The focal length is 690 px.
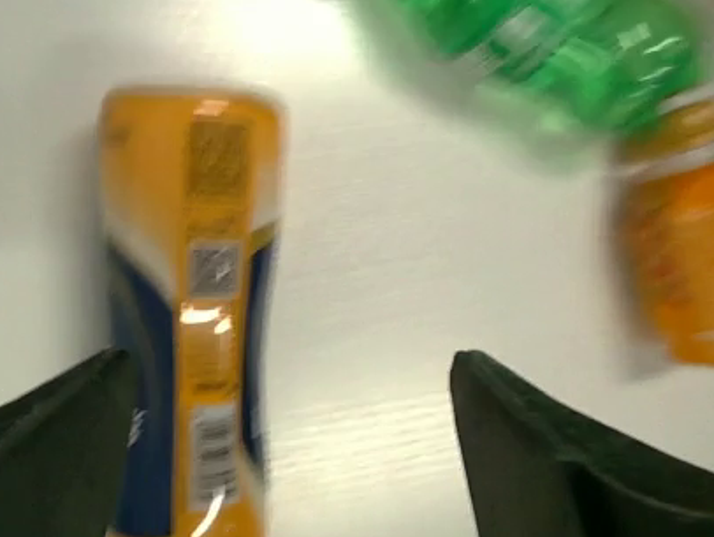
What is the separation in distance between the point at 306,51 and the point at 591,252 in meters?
0.166

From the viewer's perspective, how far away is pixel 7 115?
0.836ft

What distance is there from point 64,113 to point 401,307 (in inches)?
6.39

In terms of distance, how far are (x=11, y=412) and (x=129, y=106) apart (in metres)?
0.137

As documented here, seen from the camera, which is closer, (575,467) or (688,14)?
(575,467)

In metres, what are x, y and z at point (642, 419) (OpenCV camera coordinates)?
(0.146, 0.078, 0.359)

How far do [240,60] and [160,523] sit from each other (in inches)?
7.09

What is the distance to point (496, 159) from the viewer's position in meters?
0.321

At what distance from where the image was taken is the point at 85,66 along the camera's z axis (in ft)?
0.860

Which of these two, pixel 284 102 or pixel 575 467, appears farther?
pixel 284 102

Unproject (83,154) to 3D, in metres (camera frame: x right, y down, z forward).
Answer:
(-0.107, -0.045, 0.264)

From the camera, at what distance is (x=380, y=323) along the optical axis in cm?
30.9

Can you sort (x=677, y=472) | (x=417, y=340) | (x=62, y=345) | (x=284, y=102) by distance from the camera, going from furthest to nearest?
(x=417, y=340) → (x=284, y=102) → (x=62, y=345) → (x=677, y=472)

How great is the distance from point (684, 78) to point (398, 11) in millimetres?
122

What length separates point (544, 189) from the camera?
330 mm

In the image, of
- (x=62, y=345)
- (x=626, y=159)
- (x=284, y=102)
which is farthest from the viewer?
(x=626, y=159)

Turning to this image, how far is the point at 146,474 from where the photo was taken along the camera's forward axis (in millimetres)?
223

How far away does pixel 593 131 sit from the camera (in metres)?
0.305

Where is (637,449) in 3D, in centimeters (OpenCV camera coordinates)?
(3.7, 2.4, 9.1)

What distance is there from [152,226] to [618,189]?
23.1 centimetres

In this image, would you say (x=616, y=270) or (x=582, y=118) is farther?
(x=616, y=270)

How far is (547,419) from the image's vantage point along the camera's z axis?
0.101 m

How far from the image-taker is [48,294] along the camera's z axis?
0.866 ft
